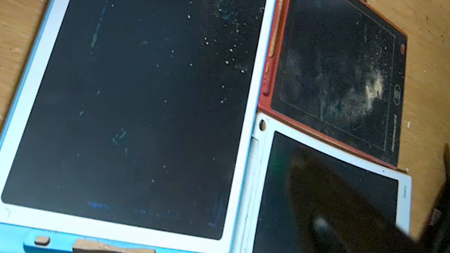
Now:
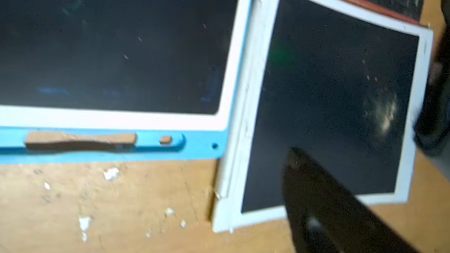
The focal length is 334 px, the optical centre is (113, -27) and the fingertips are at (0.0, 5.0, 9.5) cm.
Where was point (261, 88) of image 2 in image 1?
[258, 218]
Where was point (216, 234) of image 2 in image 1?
out of view
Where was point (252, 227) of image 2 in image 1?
out of view
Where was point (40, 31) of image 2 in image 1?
[95, 154]
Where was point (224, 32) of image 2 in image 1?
[229, 166]
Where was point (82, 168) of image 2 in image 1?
out of view
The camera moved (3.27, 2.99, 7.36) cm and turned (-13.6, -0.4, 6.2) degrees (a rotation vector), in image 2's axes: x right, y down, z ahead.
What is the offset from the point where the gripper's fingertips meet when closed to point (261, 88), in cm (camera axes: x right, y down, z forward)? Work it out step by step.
In image 1: (258, 218)
Lens distortion: small, but non-square pixels can throw off triangulation
Depth: about 22.4 cm
Right of the camera: about 10.0 cm
Down from the camera: about 7.2 cm
From the fingertips = (right, down, depth) - fingertips = (10.0, 7.2, 22.4) - (0.0, 5.0, 9.5) = (10.0, 2.2, 12.9) cm
Between the fingers? no
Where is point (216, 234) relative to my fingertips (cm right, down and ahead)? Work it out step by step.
In image 1: out of view, so can't triangulate
Depth: about 21.4 cm
Right of the camera: about 6.6 cm
Down from the camera: about 15.7 cm
From the fingertips = (right, down, depth) - fingertips = (6.6, 15.7, 21.4) - (0.0, 5.0, 9.5) = (6.6, 10.7, 11.9) cm
Between the fingers? no
